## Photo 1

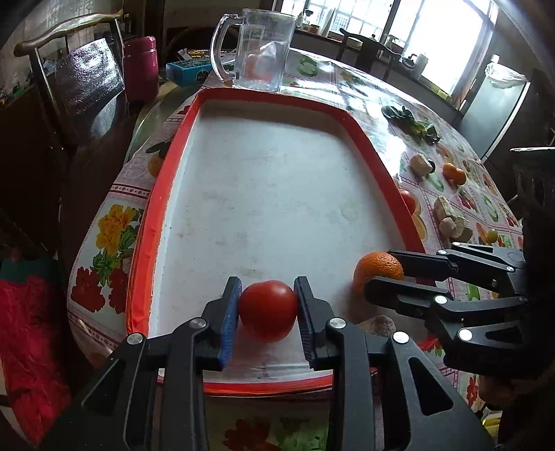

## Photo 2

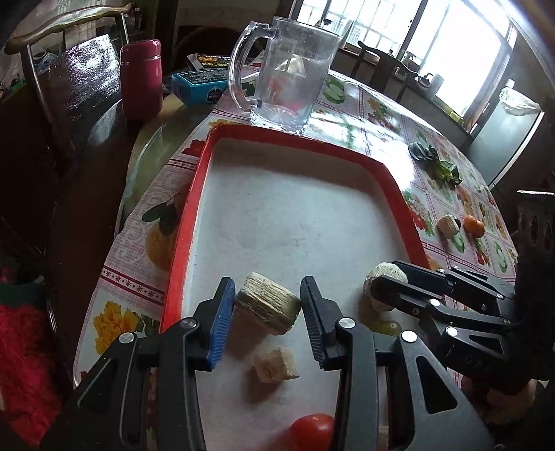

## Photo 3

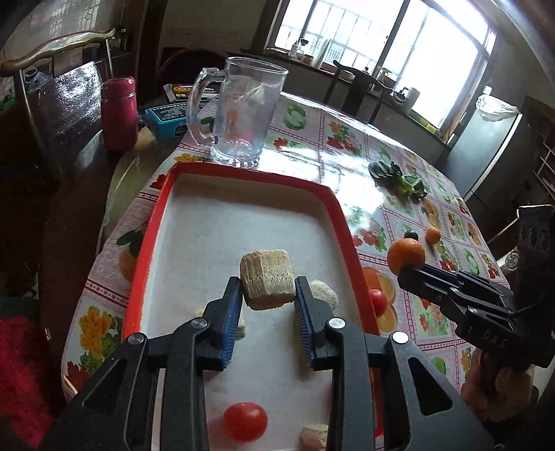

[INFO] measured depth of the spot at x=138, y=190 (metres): 0.234
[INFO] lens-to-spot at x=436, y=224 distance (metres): 0.395
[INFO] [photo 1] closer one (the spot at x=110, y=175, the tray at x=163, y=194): tray at x=163, y=194
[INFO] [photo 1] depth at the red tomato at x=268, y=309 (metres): 0.097
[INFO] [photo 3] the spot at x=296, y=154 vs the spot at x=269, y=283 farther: spot at x=296, y=154
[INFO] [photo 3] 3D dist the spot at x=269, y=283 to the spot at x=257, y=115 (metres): 0.226
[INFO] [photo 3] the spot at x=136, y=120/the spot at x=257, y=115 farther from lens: spot at x=136, y=120
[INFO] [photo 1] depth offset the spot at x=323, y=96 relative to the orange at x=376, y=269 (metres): 0.228
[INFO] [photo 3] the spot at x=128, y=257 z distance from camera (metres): 0.174
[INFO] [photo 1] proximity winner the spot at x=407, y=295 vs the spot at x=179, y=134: spot at x=407, y=295
